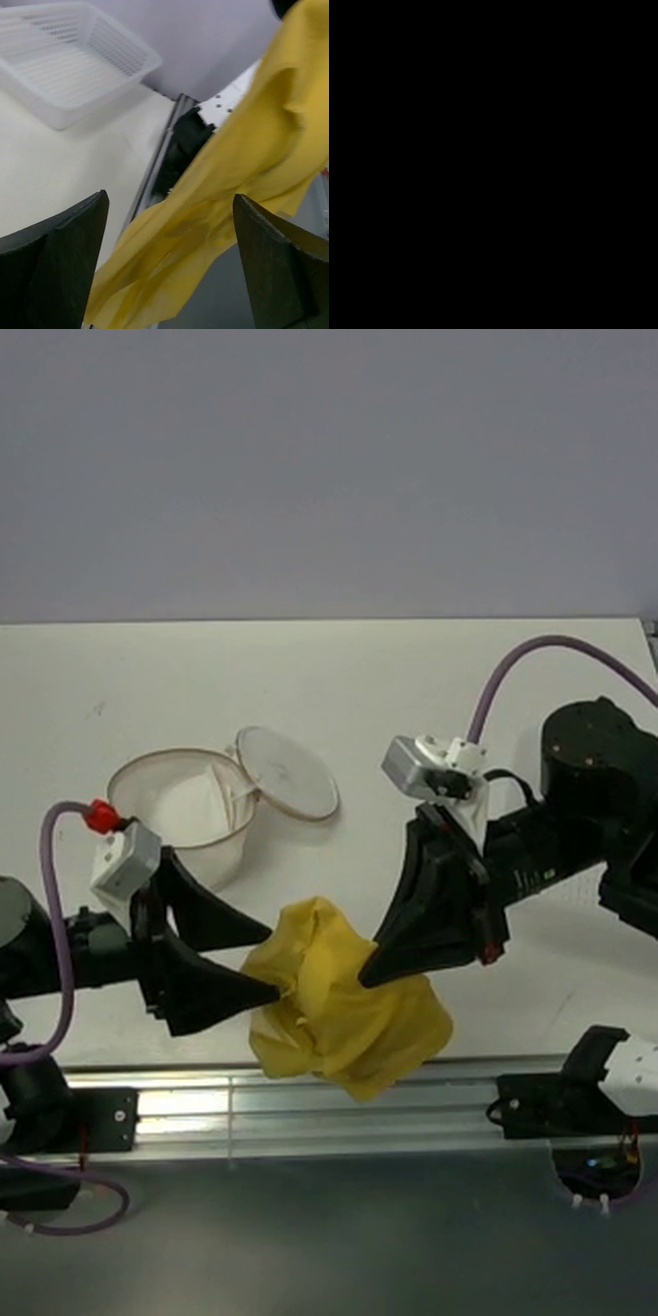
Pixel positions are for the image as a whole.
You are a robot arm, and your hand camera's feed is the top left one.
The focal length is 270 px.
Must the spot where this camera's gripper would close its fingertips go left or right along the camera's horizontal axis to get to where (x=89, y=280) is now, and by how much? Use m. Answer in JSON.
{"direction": "left", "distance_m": 0.037}

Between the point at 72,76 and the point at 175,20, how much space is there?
29.0 cm

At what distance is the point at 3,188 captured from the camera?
17.22 inches

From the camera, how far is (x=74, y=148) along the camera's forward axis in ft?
1.759

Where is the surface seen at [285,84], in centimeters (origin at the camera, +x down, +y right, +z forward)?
(-3.4, 5.1, 11.0)

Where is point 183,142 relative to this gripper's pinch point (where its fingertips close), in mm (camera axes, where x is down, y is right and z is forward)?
(-61, 33, 358)

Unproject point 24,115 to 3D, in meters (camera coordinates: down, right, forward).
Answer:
(-0.095, -0.272, 0.536)

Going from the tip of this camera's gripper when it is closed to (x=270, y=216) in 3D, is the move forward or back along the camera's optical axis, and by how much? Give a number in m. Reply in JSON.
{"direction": "back", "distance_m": 0.044}

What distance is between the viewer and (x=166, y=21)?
2.231ft

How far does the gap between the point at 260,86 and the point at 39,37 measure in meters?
0.669

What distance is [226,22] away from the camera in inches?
25.40

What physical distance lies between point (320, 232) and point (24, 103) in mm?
780

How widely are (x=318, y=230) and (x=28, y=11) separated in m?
0.876

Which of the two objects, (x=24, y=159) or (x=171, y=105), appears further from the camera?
(x=171, y=105)

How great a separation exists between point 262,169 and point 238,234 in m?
0.037

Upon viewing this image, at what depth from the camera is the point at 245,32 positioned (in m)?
0.650

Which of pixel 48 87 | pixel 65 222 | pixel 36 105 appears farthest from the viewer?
pixel 48 87

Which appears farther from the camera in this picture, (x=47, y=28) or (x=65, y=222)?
(x=47, y=28)

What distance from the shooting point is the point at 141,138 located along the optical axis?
633 millimetres

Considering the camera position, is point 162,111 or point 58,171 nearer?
point 58,171

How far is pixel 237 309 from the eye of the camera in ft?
1.539

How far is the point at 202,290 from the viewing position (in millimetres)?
464

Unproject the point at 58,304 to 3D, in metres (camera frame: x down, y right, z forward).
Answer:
(0.048, -0.036, 0.093)

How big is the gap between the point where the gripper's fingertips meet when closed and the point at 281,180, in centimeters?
6.4

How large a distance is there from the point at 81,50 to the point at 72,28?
55mm

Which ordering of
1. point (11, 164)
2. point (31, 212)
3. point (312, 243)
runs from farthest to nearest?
point (11, 164) > point (31, 212) > point (312, 243)

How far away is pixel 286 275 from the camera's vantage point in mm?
74
